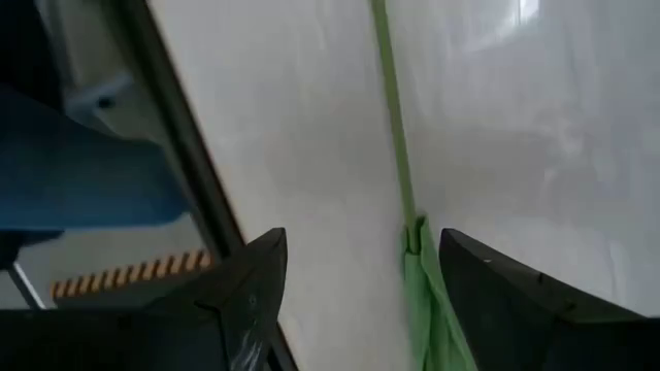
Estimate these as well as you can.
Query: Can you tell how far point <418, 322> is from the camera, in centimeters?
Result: The depth is 15.4 cm.
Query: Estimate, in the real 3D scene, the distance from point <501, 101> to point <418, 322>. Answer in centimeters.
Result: It's about 10.2 cm.
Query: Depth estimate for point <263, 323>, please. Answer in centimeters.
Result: 8.2 cm, roughly.
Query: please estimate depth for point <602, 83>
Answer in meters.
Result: 0.113 m from the camera.
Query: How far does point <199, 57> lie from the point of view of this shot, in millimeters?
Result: The depth is 136 mm.
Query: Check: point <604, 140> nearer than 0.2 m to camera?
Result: Yes.
